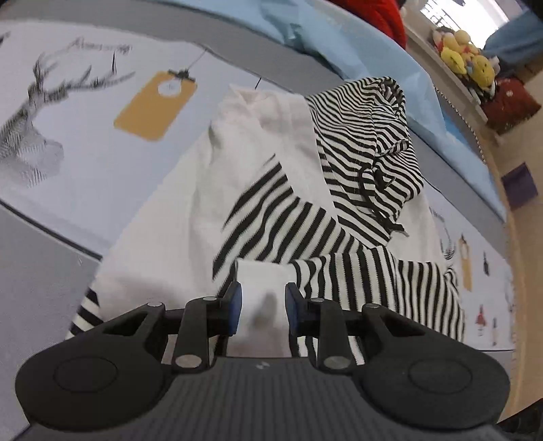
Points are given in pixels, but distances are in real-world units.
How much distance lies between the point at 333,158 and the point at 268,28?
13.44 inches

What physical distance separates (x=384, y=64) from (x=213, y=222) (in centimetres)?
53.1

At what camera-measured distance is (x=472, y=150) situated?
0.766m

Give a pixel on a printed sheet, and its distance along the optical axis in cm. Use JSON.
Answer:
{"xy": [101, 163], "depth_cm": 20.0}

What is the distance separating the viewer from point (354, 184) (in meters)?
0.307

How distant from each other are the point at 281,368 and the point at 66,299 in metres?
0.192

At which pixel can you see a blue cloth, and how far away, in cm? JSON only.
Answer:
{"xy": [339, 40], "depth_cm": 41.1}

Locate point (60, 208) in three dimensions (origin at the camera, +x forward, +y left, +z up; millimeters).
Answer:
(170, 184, 18)

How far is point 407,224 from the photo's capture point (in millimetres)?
349

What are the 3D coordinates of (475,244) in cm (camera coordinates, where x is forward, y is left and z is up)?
(48.3, -54.9, -4.1)

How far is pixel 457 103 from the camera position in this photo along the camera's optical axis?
0.866 m

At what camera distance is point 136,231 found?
0.642ft

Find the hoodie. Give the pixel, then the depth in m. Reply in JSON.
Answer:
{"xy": [271, 189], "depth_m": 0.253}

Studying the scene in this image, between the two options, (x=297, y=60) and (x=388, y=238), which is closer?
(x=388, y=238)

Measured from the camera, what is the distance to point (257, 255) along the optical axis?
0.229 metres

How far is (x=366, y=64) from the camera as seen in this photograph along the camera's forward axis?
0.441 metres

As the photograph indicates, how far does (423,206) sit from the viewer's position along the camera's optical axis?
0.351 m

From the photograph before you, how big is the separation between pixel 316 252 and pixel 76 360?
0.762 feet

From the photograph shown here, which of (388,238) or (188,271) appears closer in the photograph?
(188,271)

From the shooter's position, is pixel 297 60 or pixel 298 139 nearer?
pixel 298 139
